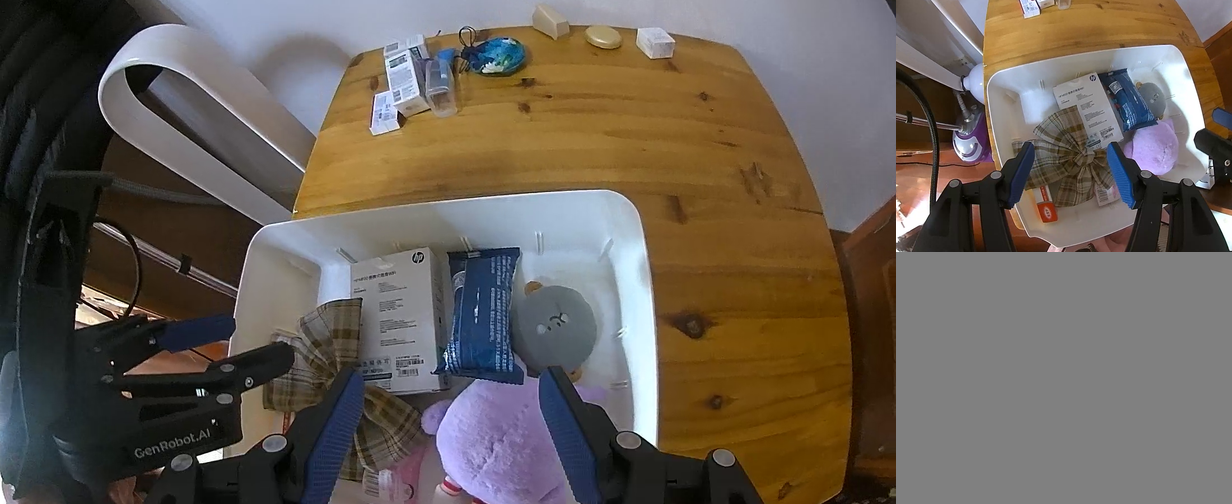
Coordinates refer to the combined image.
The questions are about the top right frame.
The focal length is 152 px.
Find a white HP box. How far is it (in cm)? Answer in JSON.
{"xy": [1089, 109], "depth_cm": 22.1}
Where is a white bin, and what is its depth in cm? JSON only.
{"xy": [990, 99], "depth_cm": 15.1}
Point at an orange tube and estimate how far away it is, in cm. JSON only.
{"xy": [1046, 209], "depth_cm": 17.7}
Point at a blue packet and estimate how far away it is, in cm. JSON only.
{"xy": [1128, 99], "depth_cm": 22.3}
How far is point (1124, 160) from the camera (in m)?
0.09
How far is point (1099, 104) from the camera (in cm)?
22.5
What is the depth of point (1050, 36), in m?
0.26
